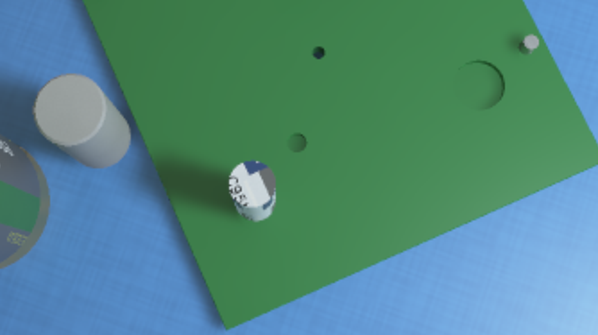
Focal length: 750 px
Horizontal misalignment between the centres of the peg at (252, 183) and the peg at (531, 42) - 14.4 cm
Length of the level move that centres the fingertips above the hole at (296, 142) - 9.3 cm
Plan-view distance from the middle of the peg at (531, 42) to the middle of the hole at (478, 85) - 2.8 cm
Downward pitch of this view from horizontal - 79 deg
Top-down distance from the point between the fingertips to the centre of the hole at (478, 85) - 15.0 cm
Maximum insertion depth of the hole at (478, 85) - 0.3 cm
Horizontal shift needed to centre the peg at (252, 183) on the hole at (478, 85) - 11.6 cm
